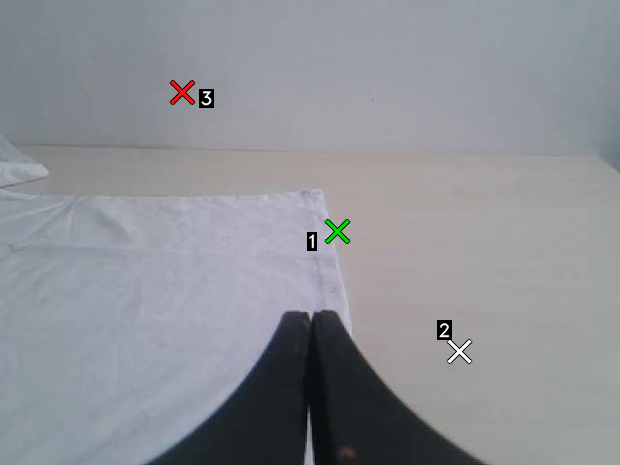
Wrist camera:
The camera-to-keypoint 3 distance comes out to 0.644 m.
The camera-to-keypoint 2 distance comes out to 0.363 m.
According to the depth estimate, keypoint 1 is 0.505 m from the camera.
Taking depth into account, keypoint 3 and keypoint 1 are 0.304 m apart.
